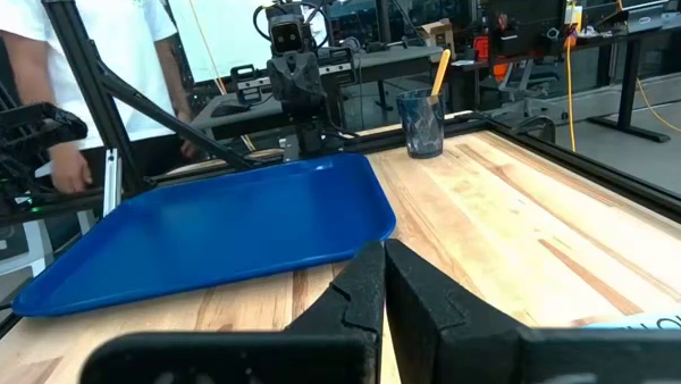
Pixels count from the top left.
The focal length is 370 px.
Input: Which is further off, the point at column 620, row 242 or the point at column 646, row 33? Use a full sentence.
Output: For the point at column 620, row 242 versus the point at column 646, row 33, the deeper object is the point at column 646, row 33.
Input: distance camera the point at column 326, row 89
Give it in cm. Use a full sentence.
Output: By my estimate, the point at column 326, row 89 is 109.3 centimetres from the camera.
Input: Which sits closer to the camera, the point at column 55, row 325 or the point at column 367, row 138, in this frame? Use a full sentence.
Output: For the point at column 55, row 325 versus the point at column 367, row 138, closer to the camera is the point at column 55, row 325.
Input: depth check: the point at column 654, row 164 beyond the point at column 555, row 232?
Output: Yes
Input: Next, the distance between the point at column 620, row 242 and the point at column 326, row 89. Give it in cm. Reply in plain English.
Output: Straight-line distance, the point at column 620, row 242 to the point at column 326, row 89: 87.4 centimetres.
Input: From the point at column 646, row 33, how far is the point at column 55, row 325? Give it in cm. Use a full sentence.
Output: A string stretched from the point at column 646, row 33 to the point at column 55, row 325 would measure 334.6 centimetres.
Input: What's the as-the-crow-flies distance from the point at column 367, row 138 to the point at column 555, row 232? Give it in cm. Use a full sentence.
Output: Going straight from the point at column 367, row 138 to the point at column 555, row 232 covers 47.6 centimetres.
